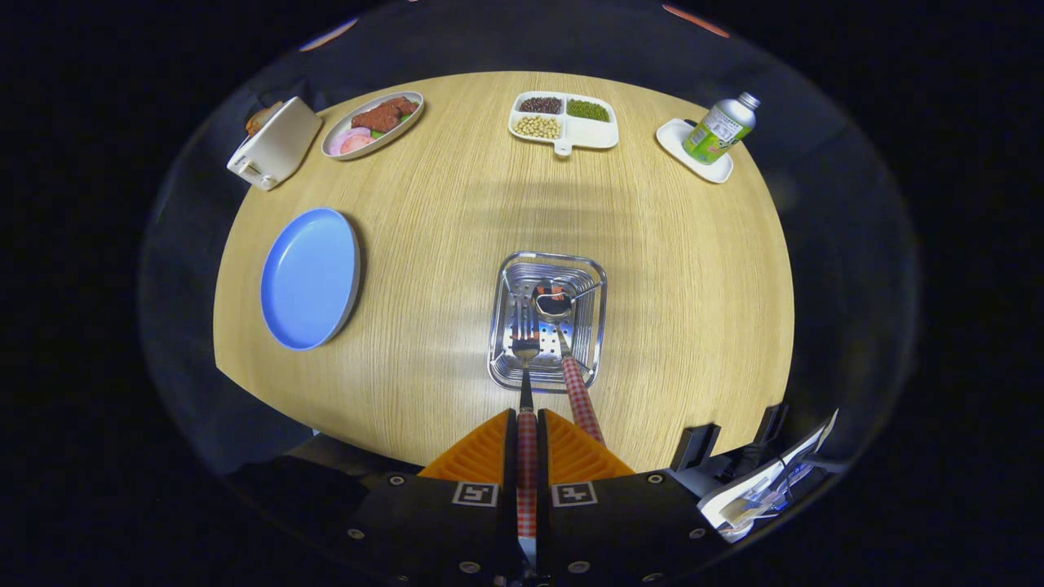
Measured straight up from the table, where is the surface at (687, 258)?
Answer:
0.0cm
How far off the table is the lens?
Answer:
27.3cm
